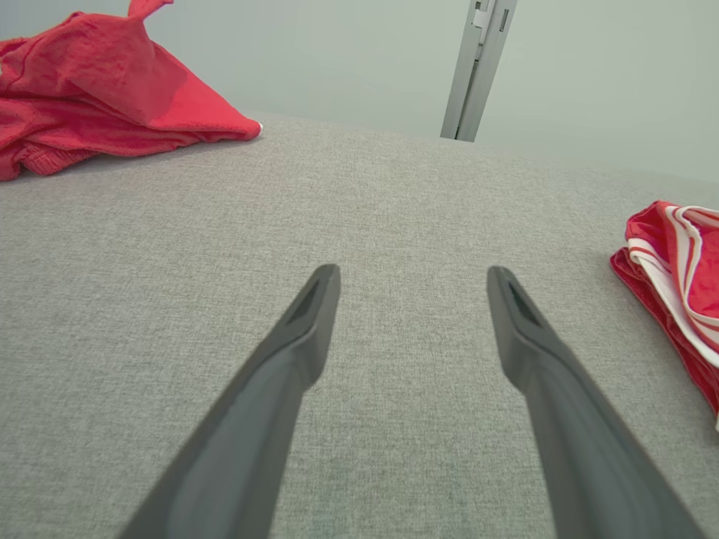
The nearer to the camera, of the point at (11, 24) and the point at (481, 359), is the point at (481, 359).
The depth at the point at (538, 137) is 72.8 cm.
The picture puts the point at (607, 485) at a depth of 5.1 cm.
From the lens, the point at (602, 97) is about 66.4 cm away.
Along the camera's viewing axis, the point at (1, 379) is 17.5 cm out.
Measured in 3D, the distance from the point at (607, 485) to the point at (481, 359) is 14.9 cm.
The point at (11, 24) lies at a distance from the point at (602, 97) of about 110.1 cm.
